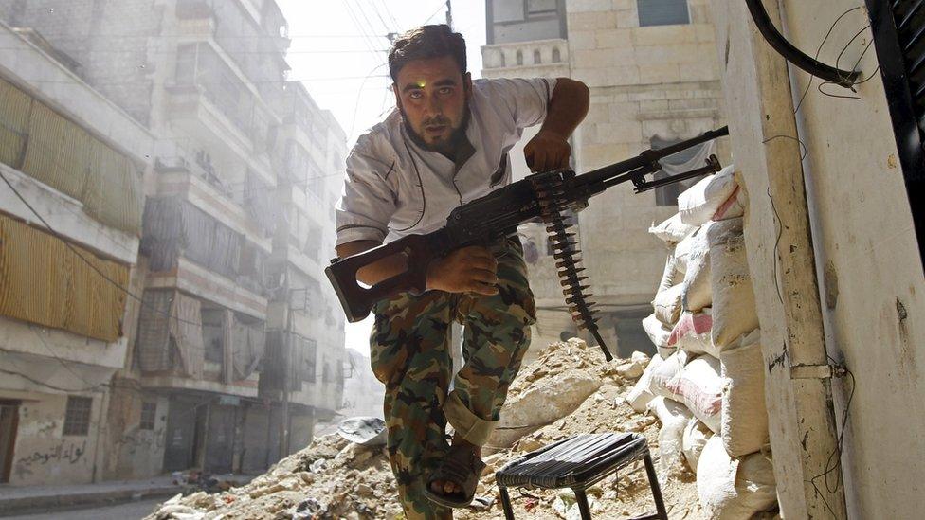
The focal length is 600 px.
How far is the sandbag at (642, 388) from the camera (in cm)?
389.8
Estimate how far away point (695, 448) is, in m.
2.773
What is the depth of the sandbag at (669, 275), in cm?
365.3
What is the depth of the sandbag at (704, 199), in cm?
247.1
